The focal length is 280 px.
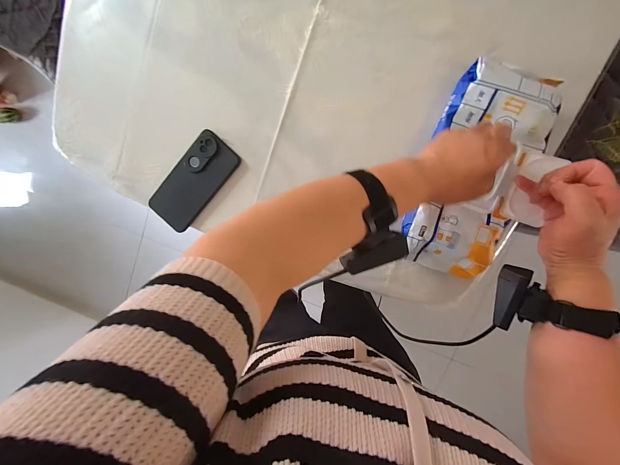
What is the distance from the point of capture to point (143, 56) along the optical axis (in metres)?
0.437

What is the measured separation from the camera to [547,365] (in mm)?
289

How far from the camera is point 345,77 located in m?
0.412

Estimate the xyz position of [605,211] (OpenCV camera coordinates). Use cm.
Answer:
(28.6, -2.1, 27.0)

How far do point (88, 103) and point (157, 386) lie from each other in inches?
20.52

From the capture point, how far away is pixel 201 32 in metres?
0.424

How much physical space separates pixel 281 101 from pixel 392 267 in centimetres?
31.0

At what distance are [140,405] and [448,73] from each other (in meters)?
0.481

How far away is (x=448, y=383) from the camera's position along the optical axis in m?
1.200

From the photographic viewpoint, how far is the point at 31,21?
748 mm

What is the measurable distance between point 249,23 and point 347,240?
0.381m

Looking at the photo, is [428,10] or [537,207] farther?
[428,10]

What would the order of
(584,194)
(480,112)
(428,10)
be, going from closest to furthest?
(584,194) < (480,112) < (428,10)

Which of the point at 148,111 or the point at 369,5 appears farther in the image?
the point at 148,111

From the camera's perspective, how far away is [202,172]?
44.5 cm

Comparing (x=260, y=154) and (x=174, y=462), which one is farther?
(x=260, y=154)

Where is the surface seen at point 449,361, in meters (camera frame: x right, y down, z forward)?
(0.607, 0.562, 1.217)

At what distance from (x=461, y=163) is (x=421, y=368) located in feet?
4.028

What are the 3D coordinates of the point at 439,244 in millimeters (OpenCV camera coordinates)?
(174, 16, 375)

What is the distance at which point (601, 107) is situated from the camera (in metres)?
0.499

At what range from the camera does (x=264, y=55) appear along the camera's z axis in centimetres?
41.9

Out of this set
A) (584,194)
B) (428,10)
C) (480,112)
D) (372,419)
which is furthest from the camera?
(428,10)

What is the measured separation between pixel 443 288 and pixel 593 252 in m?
0.193
